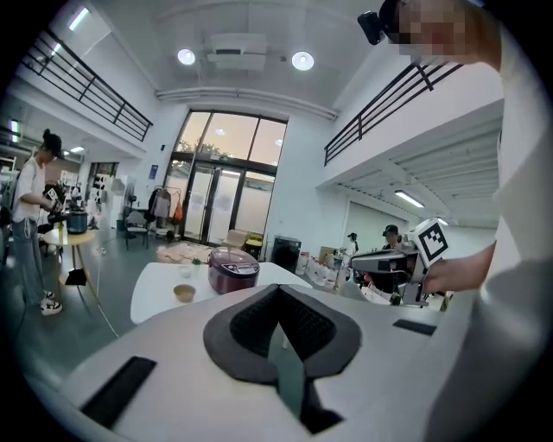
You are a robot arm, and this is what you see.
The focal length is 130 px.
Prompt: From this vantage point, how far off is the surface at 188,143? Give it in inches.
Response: 134.8 in

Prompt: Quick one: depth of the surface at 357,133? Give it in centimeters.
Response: 211.5 cm

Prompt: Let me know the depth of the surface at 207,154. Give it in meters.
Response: 3.438 m

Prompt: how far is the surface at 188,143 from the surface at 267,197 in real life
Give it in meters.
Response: 3.218 m

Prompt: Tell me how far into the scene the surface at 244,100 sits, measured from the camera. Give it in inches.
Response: 126.9 in

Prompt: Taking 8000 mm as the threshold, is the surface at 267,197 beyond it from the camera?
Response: no

